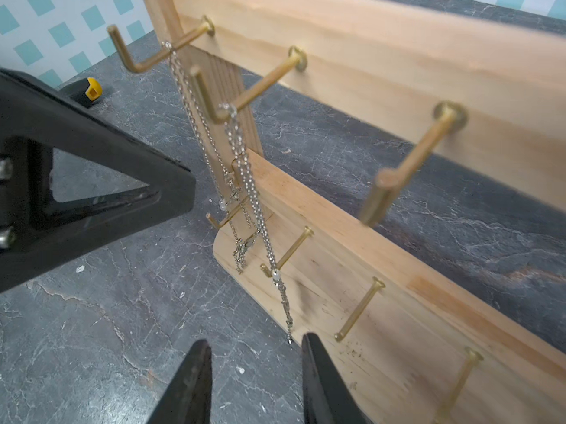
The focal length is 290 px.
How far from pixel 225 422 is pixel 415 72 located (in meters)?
0.206

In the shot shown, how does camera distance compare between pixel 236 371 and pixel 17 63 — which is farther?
pixel 17 63

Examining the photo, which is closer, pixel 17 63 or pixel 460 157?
pixel 460 157

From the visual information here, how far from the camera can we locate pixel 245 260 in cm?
22.7

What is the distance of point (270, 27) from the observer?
0.080 m

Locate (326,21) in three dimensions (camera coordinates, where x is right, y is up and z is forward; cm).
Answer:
(1.0, 4.4, 7.1)

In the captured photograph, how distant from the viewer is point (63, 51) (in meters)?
0.462

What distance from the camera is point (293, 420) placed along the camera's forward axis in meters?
0.185

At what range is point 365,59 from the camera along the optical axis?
2.70 inches

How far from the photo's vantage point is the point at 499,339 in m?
0.118

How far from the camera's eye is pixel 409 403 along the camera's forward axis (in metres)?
0.176

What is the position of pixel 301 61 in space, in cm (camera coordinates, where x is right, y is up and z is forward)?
(0.5, 3.9, 7.9)

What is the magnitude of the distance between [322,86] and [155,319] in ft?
0.695

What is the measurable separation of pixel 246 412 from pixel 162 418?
5.75 inches

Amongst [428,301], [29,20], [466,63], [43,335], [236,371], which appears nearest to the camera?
[466,63]

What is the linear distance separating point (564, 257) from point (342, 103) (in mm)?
230

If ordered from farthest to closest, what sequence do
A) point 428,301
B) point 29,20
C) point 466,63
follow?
point 29,20, point 428,301, point 466,63

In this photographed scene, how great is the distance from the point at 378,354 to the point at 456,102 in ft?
0.540

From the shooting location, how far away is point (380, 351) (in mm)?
189

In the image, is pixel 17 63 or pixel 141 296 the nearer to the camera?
pixel 141 296

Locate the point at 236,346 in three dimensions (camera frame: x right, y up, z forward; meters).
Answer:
(-0.034, -0.089, 0.208)

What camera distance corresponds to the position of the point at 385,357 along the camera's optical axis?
0.188 m
